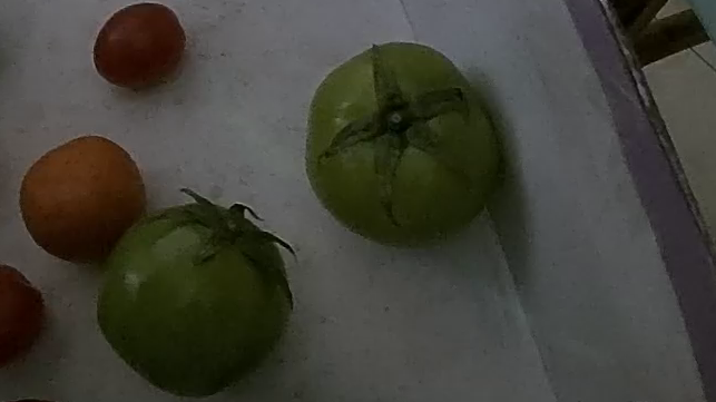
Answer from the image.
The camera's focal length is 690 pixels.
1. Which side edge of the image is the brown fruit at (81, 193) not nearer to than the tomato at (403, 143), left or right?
right
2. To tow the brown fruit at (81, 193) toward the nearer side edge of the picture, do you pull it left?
yes
